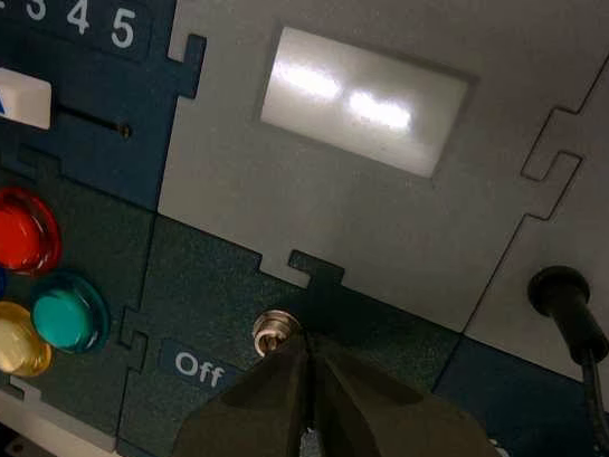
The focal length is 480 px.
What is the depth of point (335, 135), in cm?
12.6
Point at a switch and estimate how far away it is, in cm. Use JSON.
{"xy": [274, 329], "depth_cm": 14.7}
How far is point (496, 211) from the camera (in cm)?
12.0
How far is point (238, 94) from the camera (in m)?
0.13
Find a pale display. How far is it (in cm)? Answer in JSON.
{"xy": [362, 98], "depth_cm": 12.1}
